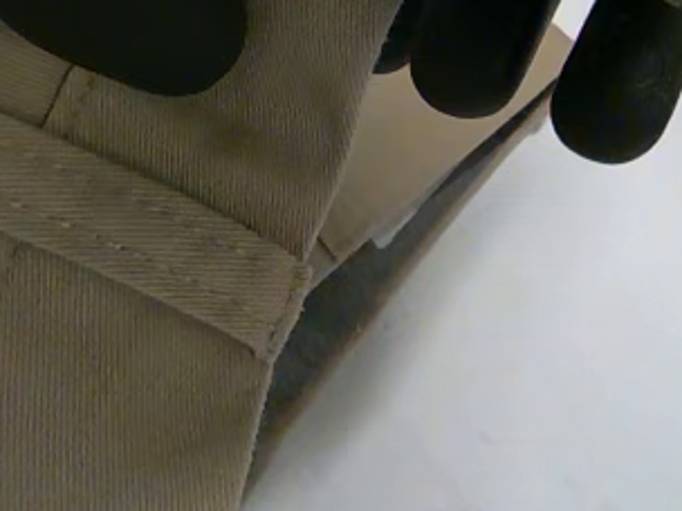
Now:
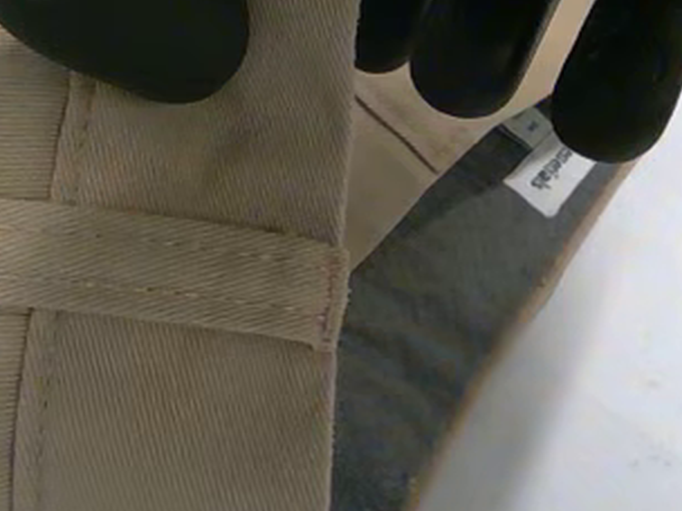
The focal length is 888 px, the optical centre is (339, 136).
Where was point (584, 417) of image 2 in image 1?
[404, 459]
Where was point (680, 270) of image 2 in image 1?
[550, 323]
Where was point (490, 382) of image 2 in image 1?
[322, 405]
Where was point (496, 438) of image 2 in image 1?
[311, 464]
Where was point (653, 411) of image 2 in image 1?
[475, 464]
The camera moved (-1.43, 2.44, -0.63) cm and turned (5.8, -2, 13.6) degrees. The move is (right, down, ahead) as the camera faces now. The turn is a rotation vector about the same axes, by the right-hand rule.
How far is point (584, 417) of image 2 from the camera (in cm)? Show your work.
Match in image 1: (404, 459)
Lens distortion: small
Without the rotation = (404, 459) rotated by (-5.8, 2, -13.6) degrees = (527, 536)
Parallax in y = 536 - 417 = 119 px
Pixels from centre = 536 - 136 = 400 px
Depth = (focal length * move down - pixels from centre * move ahead) / parallax = (888 * 2.44 - 400 * (-0.63)) / 119 = (2166.72 - (-252)) / 119 = 2418.72 / 119 = 20.3 cm
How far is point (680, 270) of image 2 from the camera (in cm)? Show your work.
Match in image 1: (550, 323)
Lens distortion: small
Without the rotation = (550, 323) rotated by (-5.8, 2, -13.6) degrees = (639, 360)
Parallax in y = 360 - 270 = 90 px
Pixels from centre = 360 - 136 = 224 px
Depth = (focal length * move down - pixels from centre * move ahead) / parallax = (888 * 2.44 - 224 * (-0.63)) / 90 = (2166.72 - (-141.12)) / 90 = 2307.84 / 90 = 25.6 cm
